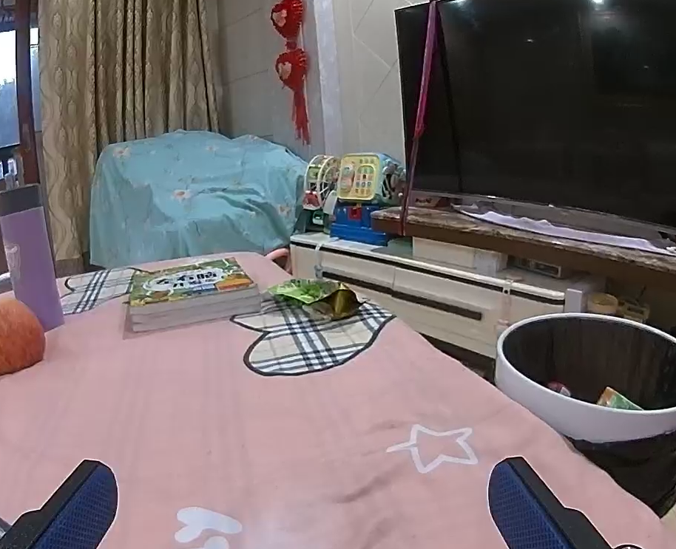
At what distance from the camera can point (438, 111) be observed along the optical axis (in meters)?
1.475

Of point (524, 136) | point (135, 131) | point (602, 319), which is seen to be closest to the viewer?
point (602, 319)

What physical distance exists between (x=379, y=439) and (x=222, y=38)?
289.3 centimetres

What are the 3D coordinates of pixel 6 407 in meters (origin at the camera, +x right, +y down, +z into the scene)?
(-0.301, 0.113, 0.322)

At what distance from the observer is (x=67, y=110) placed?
2.032 m

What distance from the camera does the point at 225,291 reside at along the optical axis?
1.752 feet

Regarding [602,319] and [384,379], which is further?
[602,319]

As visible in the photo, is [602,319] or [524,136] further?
[524,136]

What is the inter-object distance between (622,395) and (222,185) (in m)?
1.775

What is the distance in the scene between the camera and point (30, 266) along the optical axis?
0.482m

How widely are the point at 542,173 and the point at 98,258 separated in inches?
81.51

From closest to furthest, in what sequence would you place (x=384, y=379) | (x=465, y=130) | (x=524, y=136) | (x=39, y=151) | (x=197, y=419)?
(x=197, y=419) < (x=384, y=379) < (x=524, y=136) < (x=465, y=130) < (x=39, y=151)

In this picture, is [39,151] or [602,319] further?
[39,151]

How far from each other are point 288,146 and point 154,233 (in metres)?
0.832

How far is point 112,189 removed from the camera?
2.053 metres

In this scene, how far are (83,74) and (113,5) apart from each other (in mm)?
468

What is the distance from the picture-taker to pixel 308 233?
1.952m

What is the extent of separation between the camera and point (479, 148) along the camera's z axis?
1.405 meters

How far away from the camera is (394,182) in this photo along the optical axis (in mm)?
1744

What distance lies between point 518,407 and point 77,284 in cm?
69.6

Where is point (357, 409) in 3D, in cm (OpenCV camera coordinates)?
(1.5, 10.0, 33.0)

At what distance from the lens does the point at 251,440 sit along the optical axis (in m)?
0.294

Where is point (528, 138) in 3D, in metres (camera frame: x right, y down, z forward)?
(0.583, -0.426, 1.273)
